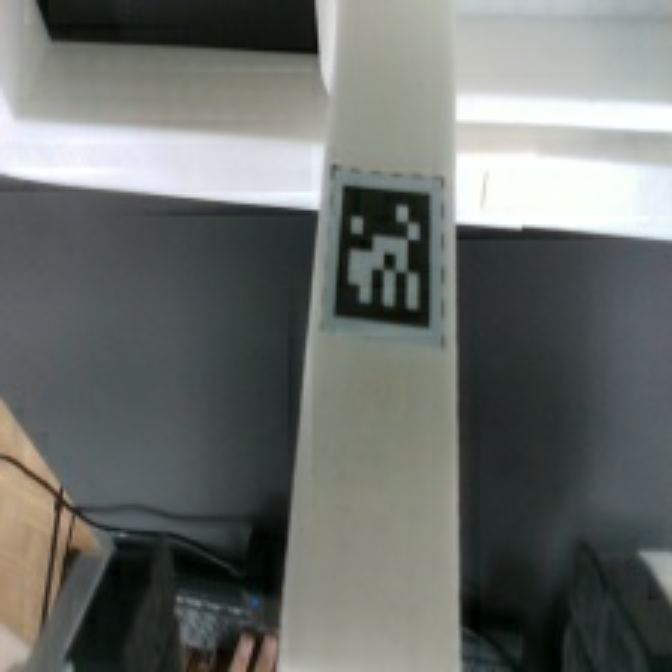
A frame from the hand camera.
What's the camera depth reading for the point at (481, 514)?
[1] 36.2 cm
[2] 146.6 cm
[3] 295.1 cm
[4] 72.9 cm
1
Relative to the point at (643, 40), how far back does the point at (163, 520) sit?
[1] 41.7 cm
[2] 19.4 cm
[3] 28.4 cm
3
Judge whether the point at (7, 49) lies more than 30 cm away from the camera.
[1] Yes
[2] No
2
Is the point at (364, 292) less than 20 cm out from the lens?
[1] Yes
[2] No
1
